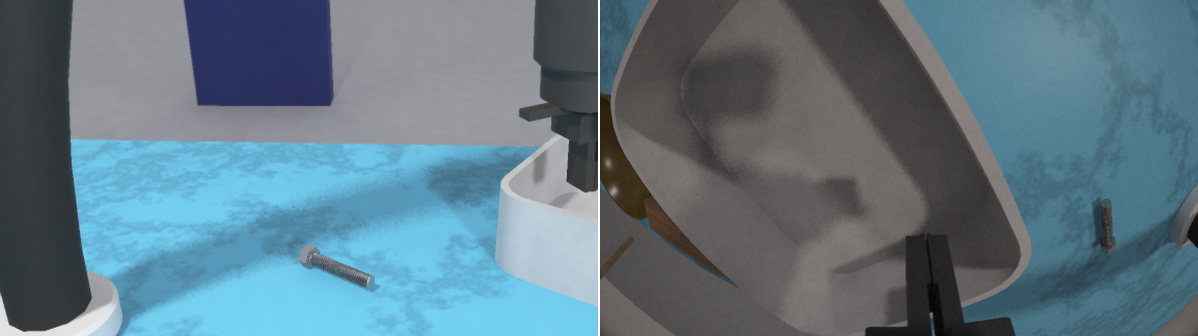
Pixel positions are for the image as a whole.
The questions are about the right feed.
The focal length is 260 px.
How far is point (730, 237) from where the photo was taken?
0.131m

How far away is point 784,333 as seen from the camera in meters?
1.486

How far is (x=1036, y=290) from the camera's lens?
8.21 inches

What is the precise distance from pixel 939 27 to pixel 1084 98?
0.100m

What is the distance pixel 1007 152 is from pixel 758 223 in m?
0.171

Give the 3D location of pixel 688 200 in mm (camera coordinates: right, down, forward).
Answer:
(-123, 19, 113)

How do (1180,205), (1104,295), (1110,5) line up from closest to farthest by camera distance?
(1110,5) → (1180,205) → (1104,295)

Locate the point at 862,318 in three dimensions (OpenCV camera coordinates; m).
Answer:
(-0.024, 0.097, 0.143)

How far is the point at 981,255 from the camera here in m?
0.135

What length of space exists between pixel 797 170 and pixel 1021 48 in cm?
15.0

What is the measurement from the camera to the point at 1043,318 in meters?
0.238

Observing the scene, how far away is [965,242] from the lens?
0.150 metres

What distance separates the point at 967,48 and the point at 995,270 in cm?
11.7

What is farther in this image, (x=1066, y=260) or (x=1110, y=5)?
(x=1066, y=260)

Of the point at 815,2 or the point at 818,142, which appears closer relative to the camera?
the point at 815,2

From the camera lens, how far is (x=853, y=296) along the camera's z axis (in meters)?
0.166

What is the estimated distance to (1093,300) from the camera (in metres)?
0.229

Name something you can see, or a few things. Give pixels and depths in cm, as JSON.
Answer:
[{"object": "bowl", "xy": [618, 168], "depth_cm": 14.4}, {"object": "bin", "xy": [814, 154], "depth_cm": 14.6}, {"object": "bolt", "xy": [1107, 227], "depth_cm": 15.9}]
